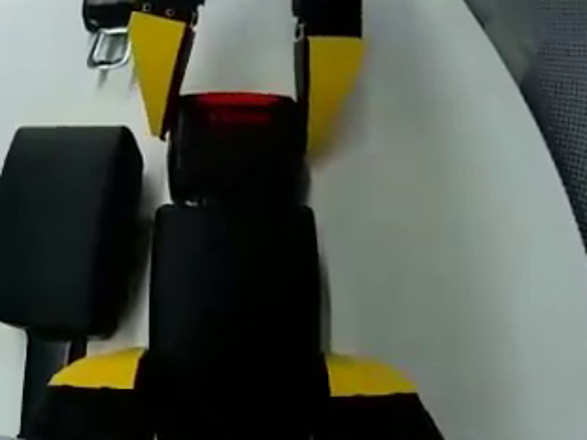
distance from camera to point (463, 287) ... 158mm
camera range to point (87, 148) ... 125mm
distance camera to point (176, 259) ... 111mm
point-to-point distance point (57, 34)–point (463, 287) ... 255mm
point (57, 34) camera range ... 190mm
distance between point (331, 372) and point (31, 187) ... 113mm
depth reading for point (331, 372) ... 99mm
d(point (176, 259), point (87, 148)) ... 55mm
